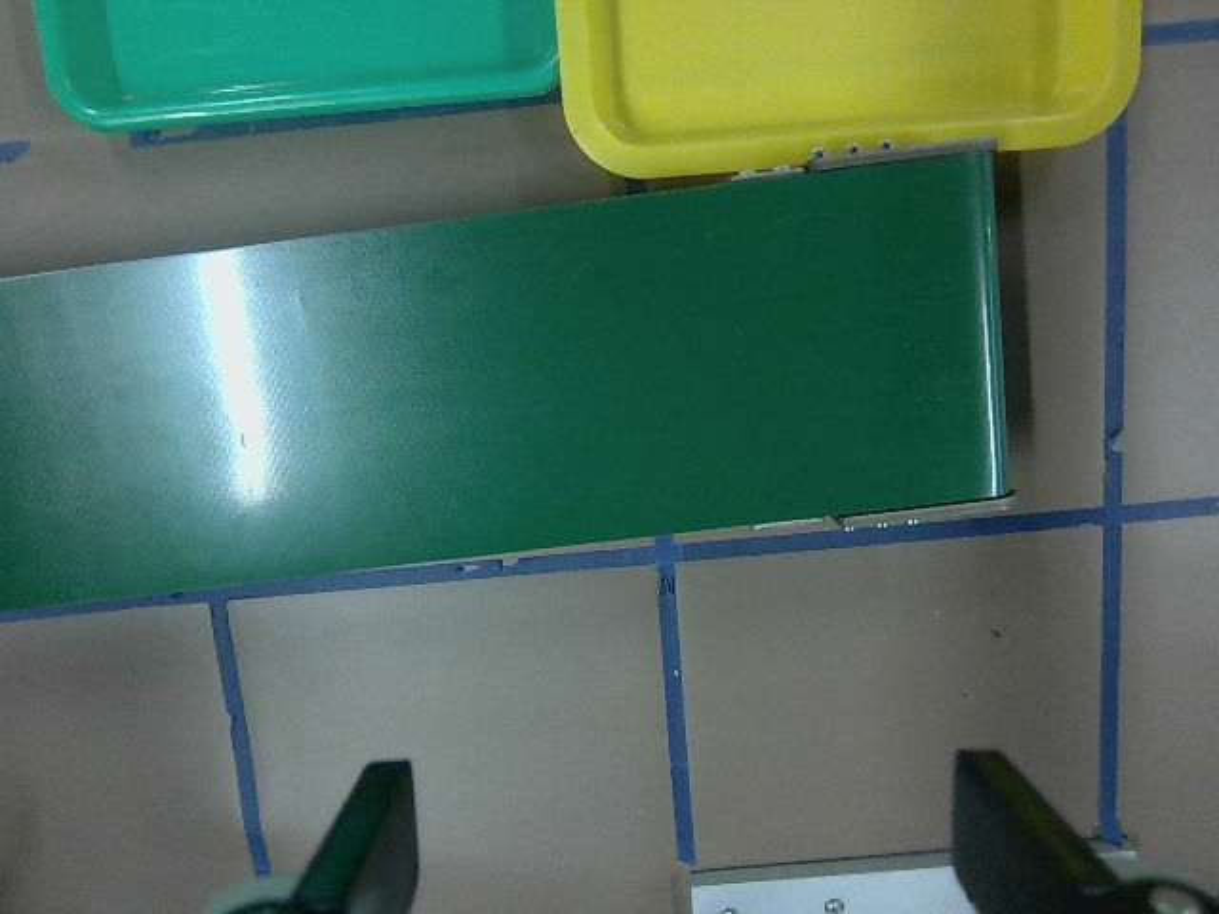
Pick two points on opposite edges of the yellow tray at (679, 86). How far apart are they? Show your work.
Real span ~ 26.0 cm
Edge pixels: (564, 88), (1132, 88)
Span in the image = 1132 - 564 = 568 px
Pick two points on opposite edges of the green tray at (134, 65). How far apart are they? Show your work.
Real span ~ 23.9 cm
Edge pixels: (46, 65), (557, 65)
Span in the image = 557 - 46 = 511 px
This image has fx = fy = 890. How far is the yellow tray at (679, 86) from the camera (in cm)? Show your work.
Distance = focal length * real span / span in the image = 890 * 26.0 / 568 = 40.7 cm
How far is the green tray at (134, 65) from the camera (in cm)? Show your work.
Distance = focal length * real span / span in the image = 890 * 23.9 / 511 = 41.6 cm
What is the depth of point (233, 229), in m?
0.450
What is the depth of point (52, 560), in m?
0.408
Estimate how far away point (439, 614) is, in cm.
48.6
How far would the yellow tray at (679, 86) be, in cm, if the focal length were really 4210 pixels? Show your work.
Distance = focal length * real span / span in the image = 4210 * 26.0 / 568 = 192.7 cm
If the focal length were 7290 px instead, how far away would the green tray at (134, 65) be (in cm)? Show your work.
Distance = focal length * real span / span in the image = 7290 * 23.9 / 511 = 341.0 cm
